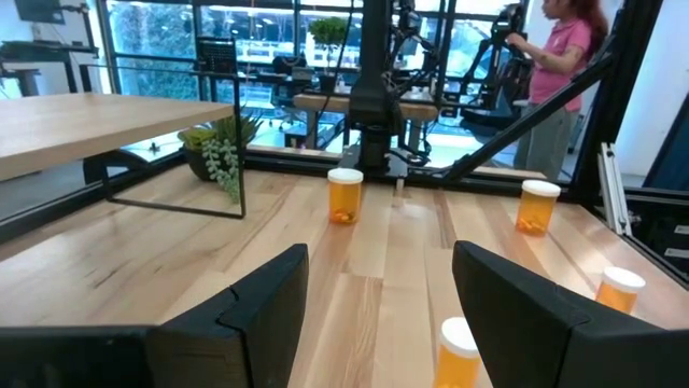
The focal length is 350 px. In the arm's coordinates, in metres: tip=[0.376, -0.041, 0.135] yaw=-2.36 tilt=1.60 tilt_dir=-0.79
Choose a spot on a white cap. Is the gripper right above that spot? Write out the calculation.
White cap: pixel (458, 343)
Spot straight below the gripper: below the picture
Offset right in the picture: about 0.058 m
Offset up in the picture: about 0.060 m
Picture right, in the arm's axes = (cos(yaw), sin(yaw)) = (cos(-2.36), sin(-2.36)) = (-0.710, -0.704)
Picture up, in the arm's axes = (-sin(yaw), cos(yaw)) = (0.704, -0.710)
Move = offset right * picture right + offset up * picture up = 0.058 * (-0.710, -0.704) + 0.060 * (0.704, -0.710) = (0.001, -0.083) m
New position = tip + move = (0.376, -0.041) + (0.001, -0.083) = (0.377, -0.124) m
Length of the move = sqrt(0.001^2 + (-0.083)^2) = 0.083 m
Lined up (within 0.02 m)? 0.083 >= 0.02, so no
